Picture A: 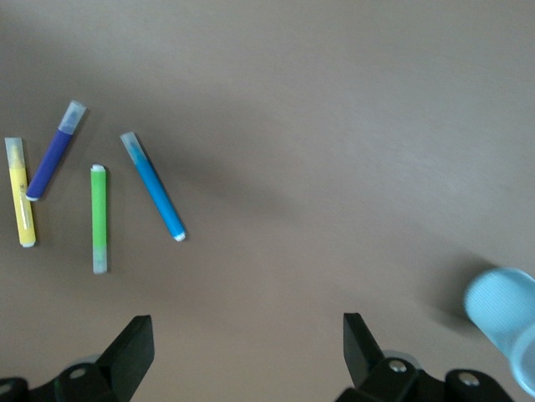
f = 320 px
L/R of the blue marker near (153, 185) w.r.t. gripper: left
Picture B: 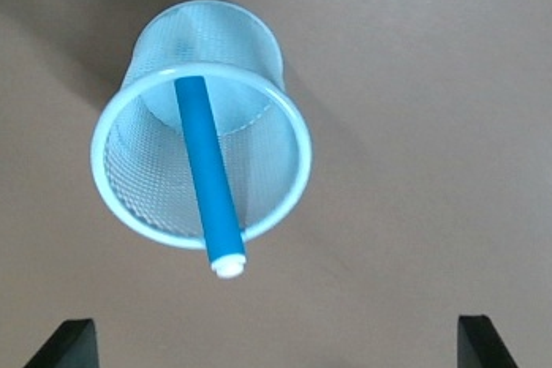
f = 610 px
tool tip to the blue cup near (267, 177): 126 mm
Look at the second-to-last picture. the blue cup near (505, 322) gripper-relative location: 236 mm right / 70 mm down / 131 mm forward
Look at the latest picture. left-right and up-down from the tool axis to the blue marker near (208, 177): 36 mm left / 17 mm up
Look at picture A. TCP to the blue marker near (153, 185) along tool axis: 206 mm
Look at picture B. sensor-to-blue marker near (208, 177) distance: 264 mm
